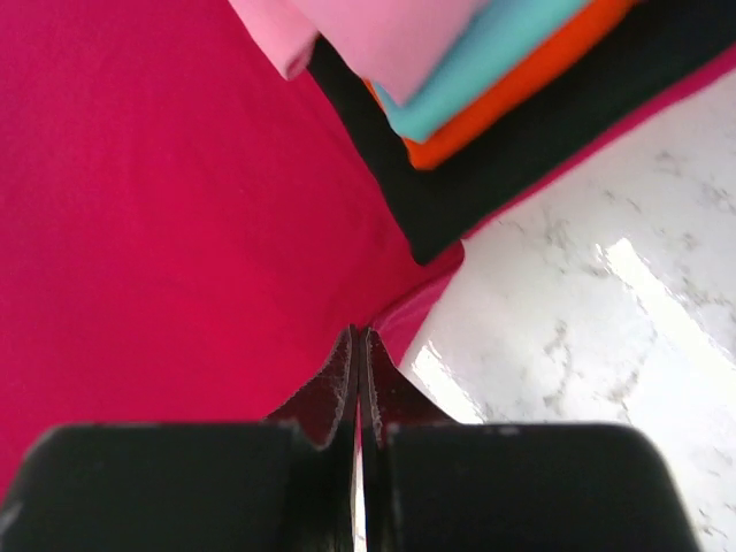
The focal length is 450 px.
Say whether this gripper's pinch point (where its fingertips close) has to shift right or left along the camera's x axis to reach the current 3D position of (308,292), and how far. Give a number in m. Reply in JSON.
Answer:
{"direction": "left", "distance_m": 0.029}

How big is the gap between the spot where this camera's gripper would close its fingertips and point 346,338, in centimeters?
1.5

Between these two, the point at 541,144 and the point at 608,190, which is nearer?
the point at 541,144

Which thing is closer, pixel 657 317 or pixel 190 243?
pixel 657 317

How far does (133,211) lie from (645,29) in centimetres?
28.5

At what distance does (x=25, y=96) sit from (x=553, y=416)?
1.320 ft

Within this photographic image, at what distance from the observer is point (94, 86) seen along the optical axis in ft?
0.96

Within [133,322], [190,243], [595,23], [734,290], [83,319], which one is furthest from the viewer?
[83,319]

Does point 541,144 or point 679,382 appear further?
point 679,382

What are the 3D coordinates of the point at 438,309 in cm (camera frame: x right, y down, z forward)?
(3.5, 1.6, 21.9)

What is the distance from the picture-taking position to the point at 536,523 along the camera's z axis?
3.0cm

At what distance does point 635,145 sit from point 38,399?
43.9 cm

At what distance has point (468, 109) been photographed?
15.1cm

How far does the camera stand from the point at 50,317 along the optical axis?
34.0 centimetres

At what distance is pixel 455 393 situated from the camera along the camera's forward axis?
22.0cm

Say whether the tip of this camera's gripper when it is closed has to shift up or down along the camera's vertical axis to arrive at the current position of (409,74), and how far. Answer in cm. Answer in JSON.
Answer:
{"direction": "up", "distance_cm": 8.4}

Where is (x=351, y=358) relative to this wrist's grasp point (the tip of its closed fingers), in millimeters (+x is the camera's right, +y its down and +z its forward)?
(-2, 0, -34)

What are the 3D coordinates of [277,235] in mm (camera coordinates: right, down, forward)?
(-49, -23, 249)

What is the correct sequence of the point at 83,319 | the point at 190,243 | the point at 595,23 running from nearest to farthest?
the point at 595,23, the point at 190,243, the point at 83,319

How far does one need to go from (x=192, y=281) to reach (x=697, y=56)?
0.26m

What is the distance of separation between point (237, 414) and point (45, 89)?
0.26m

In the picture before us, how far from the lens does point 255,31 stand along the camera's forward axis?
0.16m

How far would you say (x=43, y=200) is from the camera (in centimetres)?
32.8

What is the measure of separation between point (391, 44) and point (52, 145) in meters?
0.30

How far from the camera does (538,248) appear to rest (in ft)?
0.65

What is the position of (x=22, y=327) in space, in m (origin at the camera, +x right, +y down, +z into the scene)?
(-0.274, 0.040, 0.355)

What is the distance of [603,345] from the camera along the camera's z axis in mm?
192
